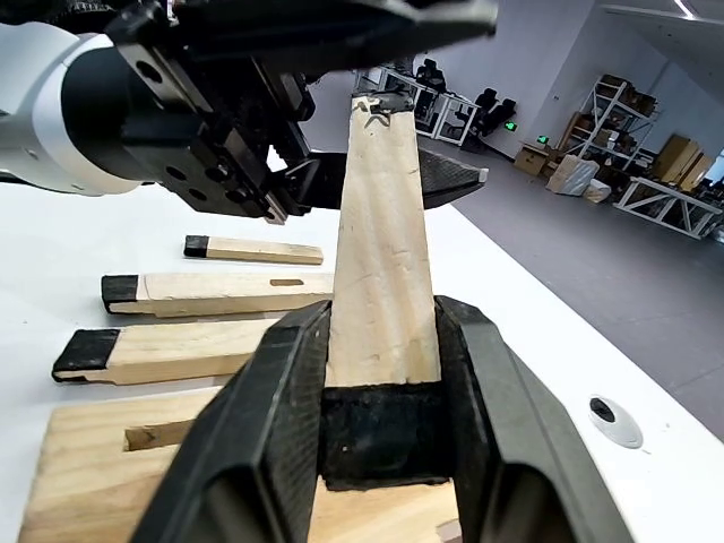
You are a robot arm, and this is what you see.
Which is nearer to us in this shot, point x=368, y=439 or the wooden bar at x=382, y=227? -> Point x=368, y=439, I think.
